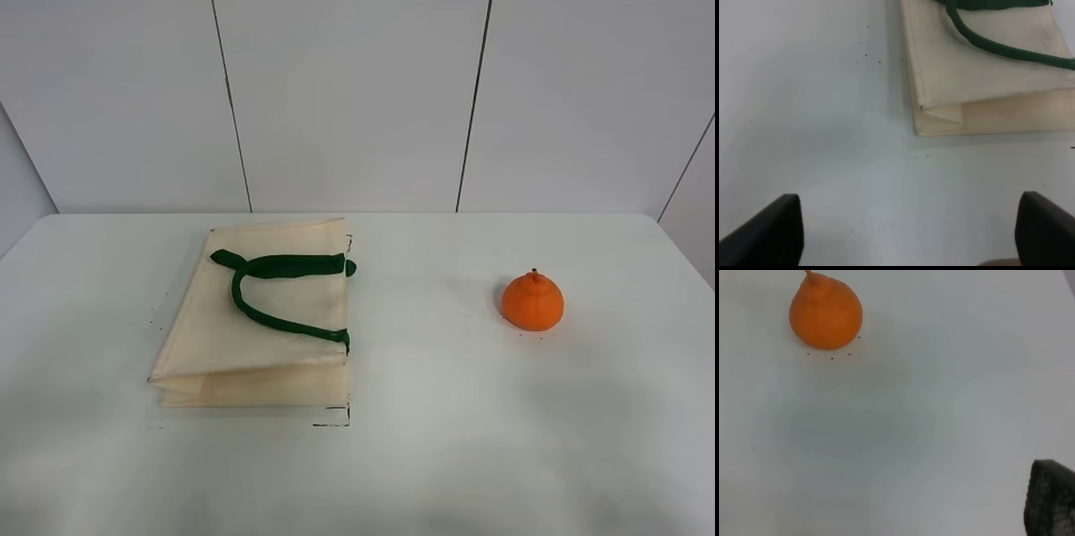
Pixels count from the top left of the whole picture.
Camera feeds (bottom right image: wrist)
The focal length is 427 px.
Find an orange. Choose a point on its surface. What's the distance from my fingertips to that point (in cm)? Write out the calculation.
Where the fingertips would meet: pixel (862, 494), depth ≈ 12.0 cm
Orange: pixel (826, 311), depth ≈ 45.1 cm
Forward = object depth - fingertip depth = 45.1 - 12.0 = 33.1 cm
Right of the fingertips ≈ -2.5 cm
Down from the fingertips ≈ -10.8 cm
Distance = √(forward² + right² + down²) = √(33.1² + (-2.5)² + (-10.8)²) = 34.9 cm
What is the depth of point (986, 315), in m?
0.530
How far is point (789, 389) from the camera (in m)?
0.468
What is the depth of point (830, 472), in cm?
40.2
